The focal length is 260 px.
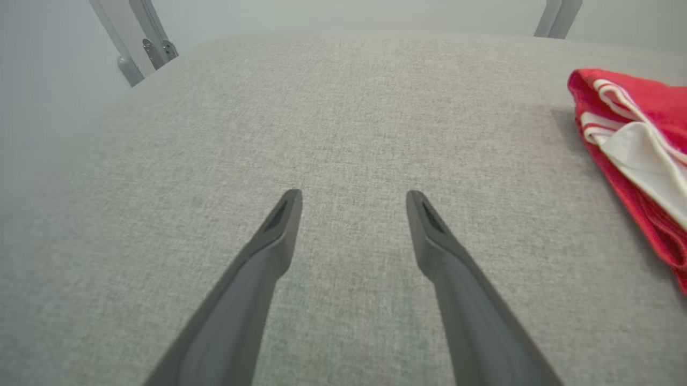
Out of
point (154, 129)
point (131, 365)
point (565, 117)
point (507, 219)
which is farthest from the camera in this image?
point (154, 129)

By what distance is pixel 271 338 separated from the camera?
0.11m

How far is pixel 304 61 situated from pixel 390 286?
0.24m

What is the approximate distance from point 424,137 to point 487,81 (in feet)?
0.33

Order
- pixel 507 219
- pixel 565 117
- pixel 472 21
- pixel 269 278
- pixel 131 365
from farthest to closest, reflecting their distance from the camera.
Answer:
pixel 472 21, pixel 565 117, pixel 507 219, pixel 131 365, pixel 269 278

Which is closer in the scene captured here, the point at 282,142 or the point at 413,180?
the point at 413,180

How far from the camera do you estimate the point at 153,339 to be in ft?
0.38

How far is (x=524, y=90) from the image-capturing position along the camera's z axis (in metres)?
0.21

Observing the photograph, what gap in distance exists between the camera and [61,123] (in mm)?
520

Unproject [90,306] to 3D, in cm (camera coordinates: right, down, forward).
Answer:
(-13.0, 6.4, 12.5)

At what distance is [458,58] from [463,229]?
8.06 inches

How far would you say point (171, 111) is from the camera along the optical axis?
0.766ft

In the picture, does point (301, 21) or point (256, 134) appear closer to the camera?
point (256, 134)

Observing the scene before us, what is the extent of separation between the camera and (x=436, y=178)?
0.526 ft

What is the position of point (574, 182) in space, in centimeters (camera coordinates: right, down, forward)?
(13.7, 0.0, 15.1)

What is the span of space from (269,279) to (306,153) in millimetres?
116

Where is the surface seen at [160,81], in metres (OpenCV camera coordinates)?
(-0.211, -0.116, 0.289)

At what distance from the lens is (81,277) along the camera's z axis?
0.440ft

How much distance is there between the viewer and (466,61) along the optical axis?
0.845ft

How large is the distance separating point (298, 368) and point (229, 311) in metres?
0.07

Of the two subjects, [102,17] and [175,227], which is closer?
[175,227]

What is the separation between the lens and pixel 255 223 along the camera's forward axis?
0.487 feet

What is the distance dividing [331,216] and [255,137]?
9.4 centimetres
